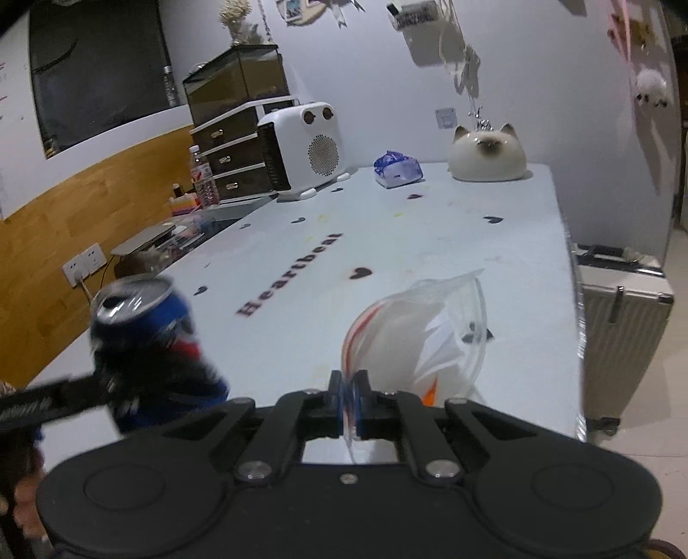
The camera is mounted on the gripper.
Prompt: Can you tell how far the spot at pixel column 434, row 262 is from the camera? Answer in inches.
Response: 14.4

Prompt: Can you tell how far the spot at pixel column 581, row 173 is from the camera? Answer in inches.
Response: 24.2

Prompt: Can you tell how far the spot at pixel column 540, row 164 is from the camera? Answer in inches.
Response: 25.8

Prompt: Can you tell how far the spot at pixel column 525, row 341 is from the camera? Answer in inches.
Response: 9.1

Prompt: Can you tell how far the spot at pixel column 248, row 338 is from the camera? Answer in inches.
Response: 12.7

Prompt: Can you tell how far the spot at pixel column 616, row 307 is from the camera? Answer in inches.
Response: 21.3

